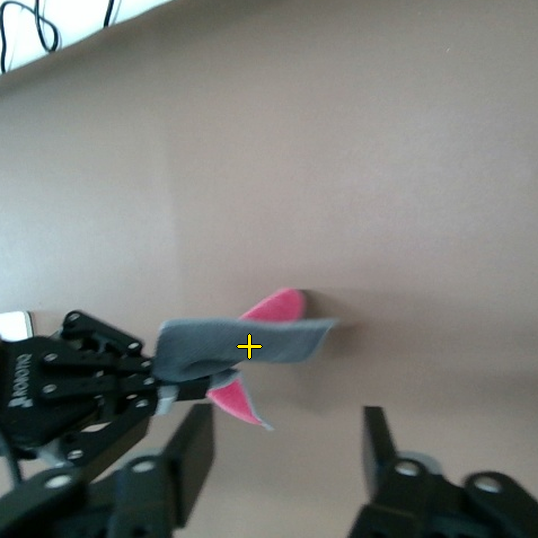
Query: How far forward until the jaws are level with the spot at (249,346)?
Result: 13.6 cm.
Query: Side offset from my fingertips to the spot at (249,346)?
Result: It's 3.5 cm left.
